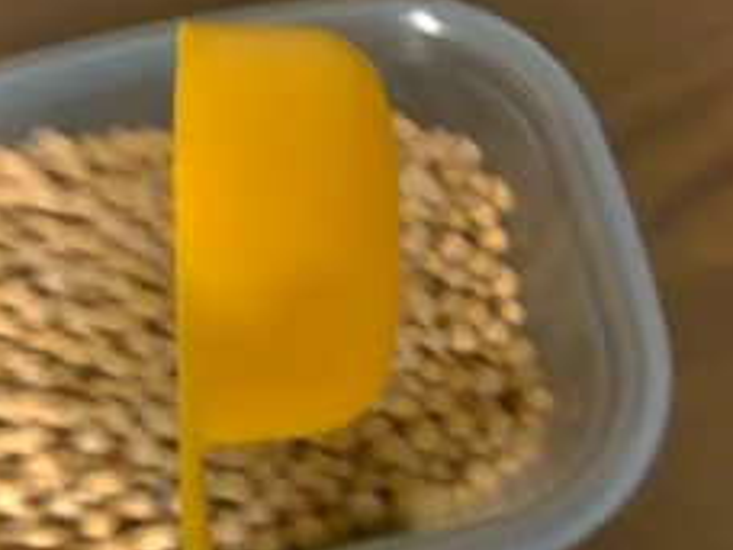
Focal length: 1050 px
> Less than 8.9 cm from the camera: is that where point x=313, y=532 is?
No
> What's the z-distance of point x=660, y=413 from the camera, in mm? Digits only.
207
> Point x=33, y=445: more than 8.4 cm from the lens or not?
Yes
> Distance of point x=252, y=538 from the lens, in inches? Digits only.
7.9
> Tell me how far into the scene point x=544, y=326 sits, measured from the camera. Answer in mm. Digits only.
233
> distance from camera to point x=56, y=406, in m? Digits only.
0.194
